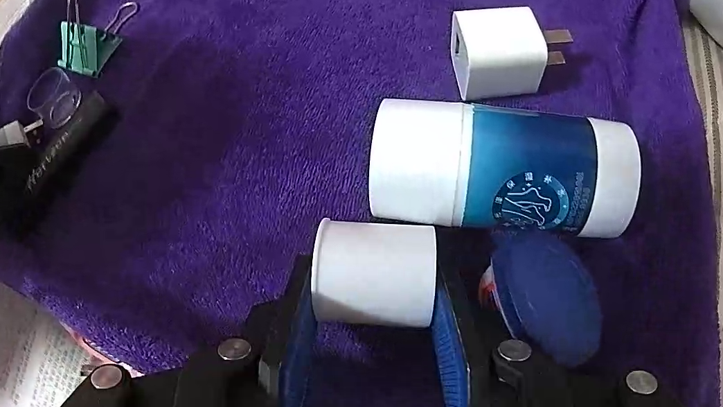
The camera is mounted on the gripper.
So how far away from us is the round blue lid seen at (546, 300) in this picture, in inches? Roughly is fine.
3 in.
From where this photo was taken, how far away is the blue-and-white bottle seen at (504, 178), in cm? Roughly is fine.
11 cm.
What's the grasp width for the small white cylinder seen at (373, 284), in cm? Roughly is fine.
3 cm.
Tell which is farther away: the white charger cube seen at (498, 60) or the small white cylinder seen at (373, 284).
The white charger cube.
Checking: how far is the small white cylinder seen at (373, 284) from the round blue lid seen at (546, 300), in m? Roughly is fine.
0.04 m.
